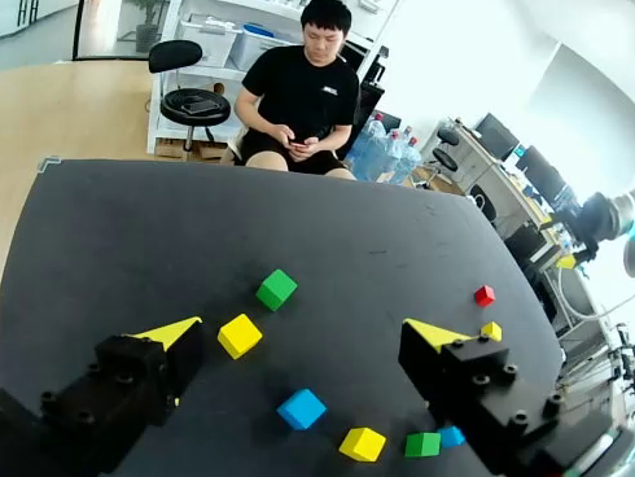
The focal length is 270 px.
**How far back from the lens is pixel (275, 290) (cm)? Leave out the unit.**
28.7

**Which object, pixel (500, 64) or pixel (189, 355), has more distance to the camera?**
pixel (500, 64)

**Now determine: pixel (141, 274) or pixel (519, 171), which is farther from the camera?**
pixel (519, 171)

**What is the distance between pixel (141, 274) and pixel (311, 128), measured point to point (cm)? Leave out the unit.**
107.7

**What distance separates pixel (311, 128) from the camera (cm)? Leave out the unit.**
116.9

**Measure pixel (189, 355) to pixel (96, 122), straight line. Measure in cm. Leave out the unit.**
207.5

